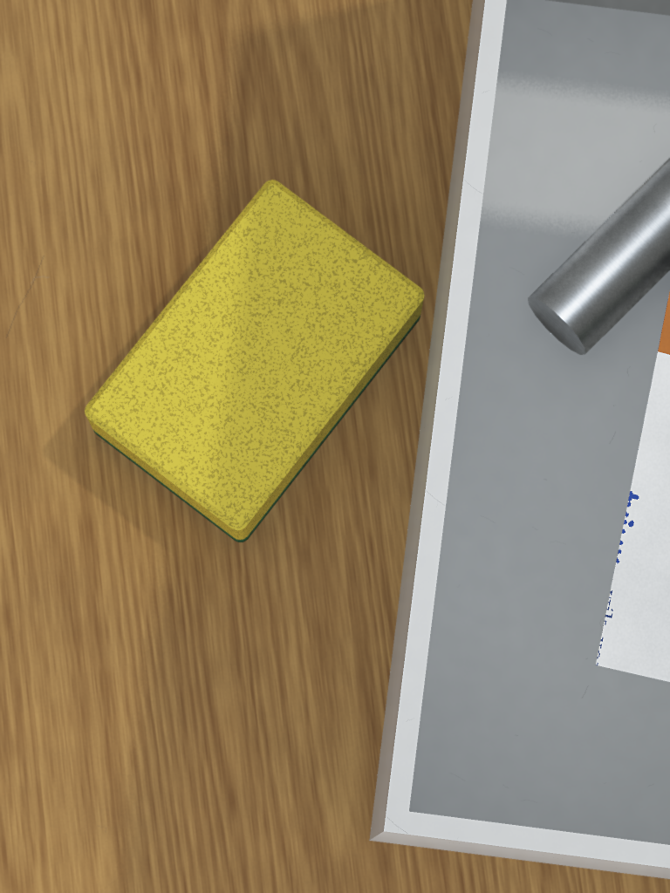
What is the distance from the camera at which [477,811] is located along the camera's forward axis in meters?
0.793

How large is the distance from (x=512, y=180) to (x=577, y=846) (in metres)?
0.282

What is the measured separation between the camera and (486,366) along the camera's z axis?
81.9cm

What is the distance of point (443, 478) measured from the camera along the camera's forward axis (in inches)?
25.31

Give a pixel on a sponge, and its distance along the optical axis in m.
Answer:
(256, 360), 0.789 m

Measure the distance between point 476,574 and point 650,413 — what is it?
17.9cm

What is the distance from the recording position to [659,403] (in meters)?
0.640

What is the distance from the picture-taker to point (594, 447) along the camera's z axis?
0.814 meters

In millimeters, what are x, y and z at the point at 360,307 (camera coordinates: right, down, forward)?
(8, -46, 792)

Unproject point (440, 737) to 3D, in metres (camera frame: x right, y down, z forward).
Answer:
(0.035, 0.096, 0.797)

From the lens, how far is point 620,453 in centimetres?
81.4

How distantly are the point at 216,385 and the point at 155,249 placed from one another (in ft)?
0.219

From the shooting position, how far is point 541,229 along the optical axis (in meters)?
0.827

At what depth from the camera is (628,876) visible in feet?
2.600

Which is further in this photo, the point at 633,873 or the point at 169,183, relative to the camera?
the point at 169,183

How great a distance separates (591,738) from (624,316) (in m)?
0.143
